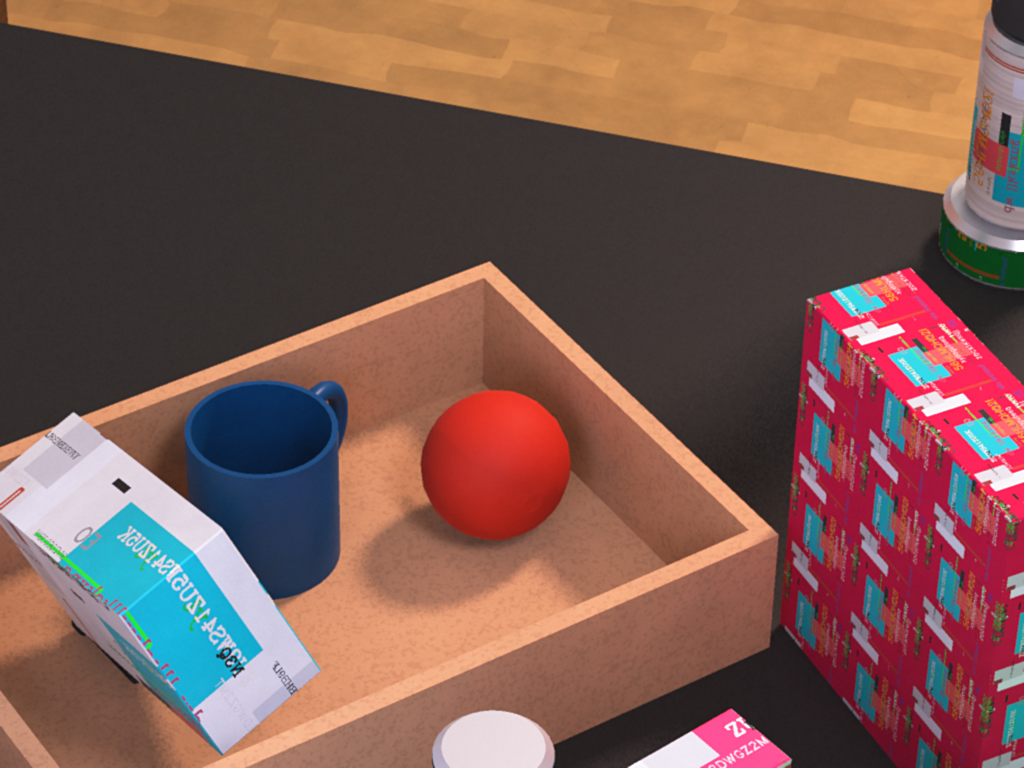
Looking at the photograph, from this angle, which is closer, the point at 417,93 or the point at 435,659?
the point at 435,659

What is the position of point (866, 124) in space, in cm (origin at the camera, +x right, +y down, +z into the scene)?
(33.8, -24.7, 342.4)

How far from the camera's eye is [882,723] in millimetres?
1736

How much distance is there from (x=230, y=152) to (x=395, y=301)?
0.271 meters

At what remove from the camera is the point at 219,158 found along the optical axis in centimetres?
211.9

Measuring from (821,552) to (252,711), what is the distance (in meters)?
0.293

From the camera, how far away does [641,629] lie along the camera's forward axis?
173.3 cm

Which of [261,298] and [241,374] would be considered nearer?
[241,374]

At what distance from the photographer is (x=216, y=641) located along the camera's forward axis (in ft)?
5.355

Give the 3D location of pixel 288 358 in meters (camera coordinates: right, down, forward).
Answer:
(-0.116, -0.013, 1.860)

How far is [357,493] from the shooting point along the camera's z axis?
74.09 inches

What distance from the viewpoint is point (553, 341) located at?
1.868 meters

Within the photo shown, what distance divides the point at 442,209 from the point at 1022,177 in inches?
13.25

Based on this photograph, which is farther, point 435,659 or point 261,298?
point 261,298

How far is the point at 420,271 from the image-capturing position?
2037mm

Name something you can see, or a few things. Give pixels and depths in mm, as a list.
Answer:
- box [152, 582]: 1608 mm

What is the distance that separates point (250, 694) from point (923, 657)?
31.3 cm

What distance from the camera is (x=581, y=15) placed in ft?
11.691
